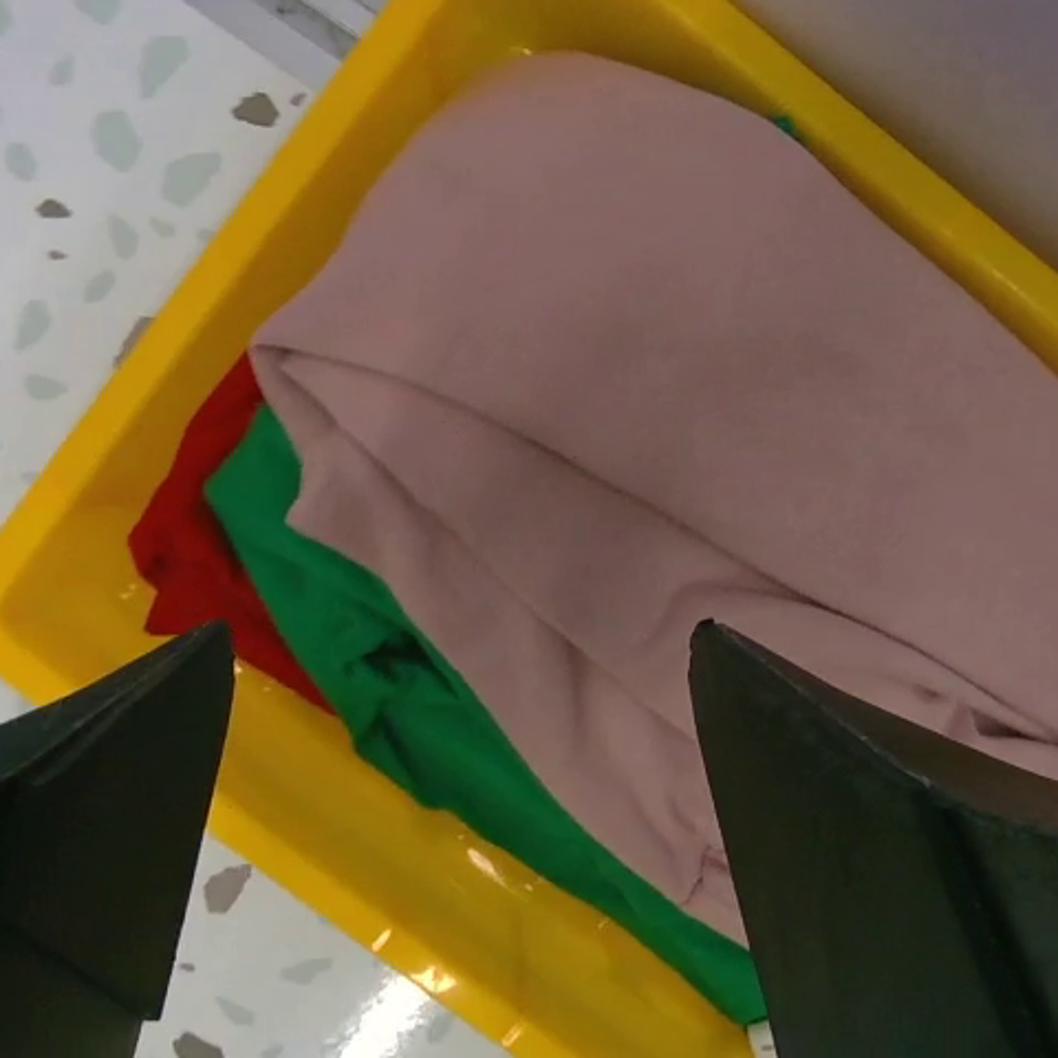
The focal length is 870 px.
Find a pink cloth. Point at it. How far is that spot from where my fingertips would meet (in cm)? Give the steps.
Where the fingertips would meet: at (459, 647), depth: about 14.9 cm
Pink cloth: at (613, 384), depth: about 19.2 cm
Forward = object depth - fingertip depth = 19.2 - 14.9 = 4.3 cm
Right of the fingertips: about 3.4 cm
Down from the fingertips: about -5.3 cm
Distance = sqrt(forward^2 + right^2 + down^2) = sqrt(4.3^2 + 3.4^2 + (-5.3)^2) = 7.6 cm
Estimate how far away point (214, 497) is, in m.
0.224
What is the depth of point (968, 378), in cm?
20.7
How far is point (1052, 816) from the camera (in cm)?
6.8
